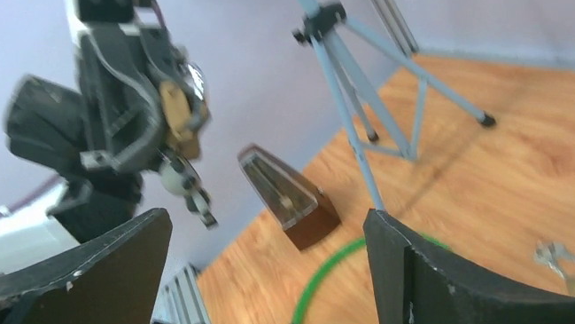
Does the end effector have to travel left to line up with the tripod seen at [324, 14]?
No.
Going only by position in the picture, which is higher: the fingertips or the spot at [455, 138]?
The spot at [455, 138].
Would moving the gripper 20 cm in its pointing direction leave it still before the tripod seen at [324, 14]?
Yes.
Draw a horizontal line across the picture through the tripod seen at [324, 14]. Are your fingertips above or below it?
Below.
